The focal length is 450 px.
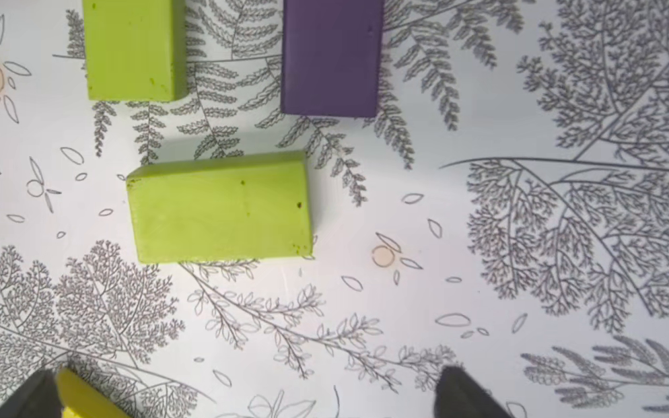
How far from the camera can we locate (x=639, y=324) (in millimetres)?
177

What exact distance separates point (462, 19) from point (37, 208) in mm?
162

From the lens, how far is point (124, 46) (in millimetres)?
126

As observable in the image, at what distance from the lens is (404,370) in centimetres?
18.1

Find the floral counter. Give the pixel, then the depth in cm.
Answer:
(639, 252), 16.9 cm

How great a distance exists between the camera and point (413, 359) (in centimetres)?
18.0

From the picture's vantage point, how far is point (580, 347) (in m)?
0.179

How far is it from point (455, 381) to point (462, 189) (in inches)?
2.89

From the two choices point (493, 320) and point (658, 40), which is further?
point (493, 320)

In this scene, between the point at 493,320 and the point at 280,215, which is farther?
the point at 493,320

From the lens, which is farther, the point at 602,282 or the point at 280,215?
the point at 602,282

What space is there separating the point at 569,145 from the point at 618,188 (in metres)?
0.020

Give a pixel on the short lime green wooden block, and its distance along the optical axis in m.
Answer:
(222,210), 0.144 m

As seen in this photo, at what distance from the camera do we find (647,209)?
0.542 feet

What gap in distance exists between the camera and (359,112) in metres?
0.136

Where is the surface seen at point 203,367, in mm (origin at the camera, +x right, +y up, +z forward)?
(-52, -56, 179)

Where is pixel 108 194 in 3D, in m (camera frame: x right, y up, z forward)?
(-0.083, 0.004, 0.156)

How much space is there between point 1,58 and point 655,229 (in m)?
0.225

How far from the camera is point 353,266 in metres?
0.168
